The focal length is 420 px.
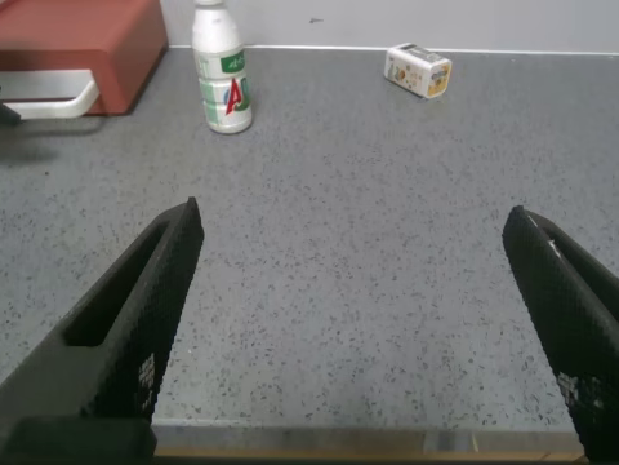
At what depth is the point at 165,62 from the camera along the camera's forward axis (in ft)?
2.01

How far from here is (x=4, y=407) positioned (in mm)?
64

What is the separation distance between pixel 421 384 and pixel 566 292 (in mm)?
191

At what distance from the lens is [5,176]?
42.2 centimetres

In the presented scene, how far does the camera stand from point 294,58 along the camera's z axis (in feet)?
2.02

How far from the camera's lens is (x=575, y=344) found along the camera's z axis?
8.6 cm

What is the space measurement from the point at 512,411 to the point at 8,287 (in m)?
0.37

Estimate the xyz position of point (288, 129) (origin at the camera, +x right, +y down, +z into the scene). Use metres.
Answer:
(-0.024, -0.116, 0.476)

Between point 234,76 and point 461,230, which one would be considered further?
point 234,76

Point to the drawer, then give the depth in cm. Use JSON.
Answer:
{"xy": [65, 38], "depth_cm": 48.8}

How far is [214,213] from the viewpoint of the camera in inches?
14.87

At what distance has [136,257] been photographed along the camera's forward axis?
0.10 m

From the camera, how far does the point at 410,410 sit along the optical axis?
0.25m

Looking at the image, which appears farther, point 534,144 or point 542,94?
point 542,94

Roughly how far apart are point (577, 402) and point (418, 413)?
0.18m

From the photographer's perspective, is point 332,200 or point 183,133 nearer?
point 332,200

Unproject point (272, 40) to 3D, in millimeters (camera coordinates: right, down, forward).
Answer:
(-55, -290, 638)

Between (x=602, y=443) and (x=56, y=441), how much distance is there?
0.308 ft
